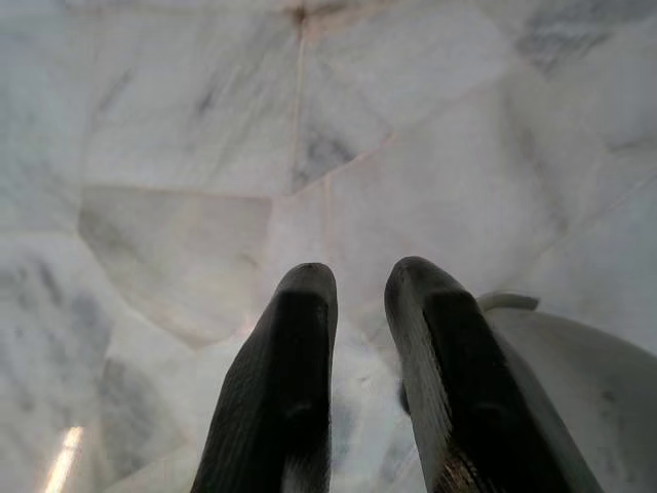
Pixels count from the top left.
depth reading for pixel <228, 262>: 67.2 cm
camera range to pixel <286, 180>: 66.4 cm
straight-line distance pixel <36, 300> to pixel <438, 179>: 72.2 cm
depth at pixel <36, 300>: 73.1 cm
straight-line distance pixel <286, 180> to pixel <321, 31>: 24.8 cm
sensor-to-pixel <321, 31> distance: 66.9 cm
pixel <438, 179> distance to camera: 63.8 cm
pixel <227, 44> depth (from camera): 69.4 cm
